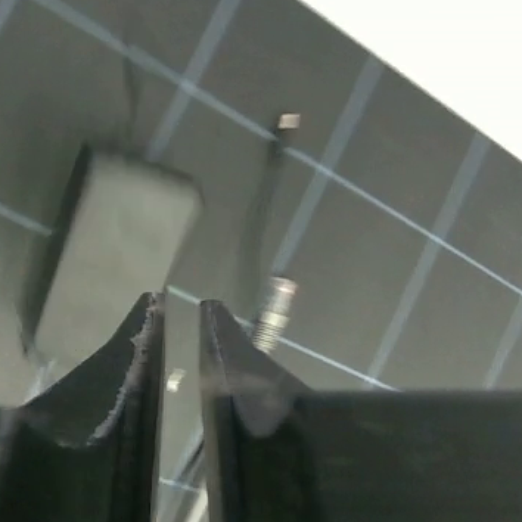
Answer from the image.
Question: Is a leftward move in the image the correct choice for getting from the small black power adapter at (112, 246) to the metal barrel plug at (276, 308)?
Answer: no

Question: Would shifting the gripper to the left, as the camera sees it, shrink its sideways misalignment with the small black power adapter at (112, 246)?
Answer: yes

